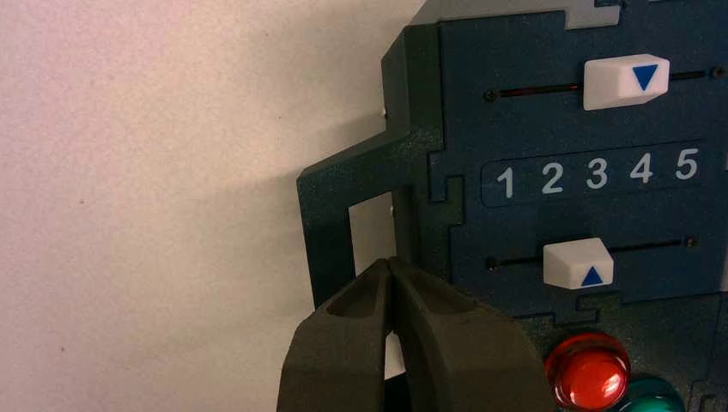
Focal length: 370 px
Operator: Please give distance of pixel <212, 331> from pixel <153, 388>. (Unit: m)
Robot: 0.059
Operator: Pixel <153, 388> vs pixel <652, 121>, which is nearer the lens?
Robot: pixel <652, 121>
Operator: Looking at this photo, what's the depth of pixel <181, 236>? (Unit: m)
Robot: 0.207
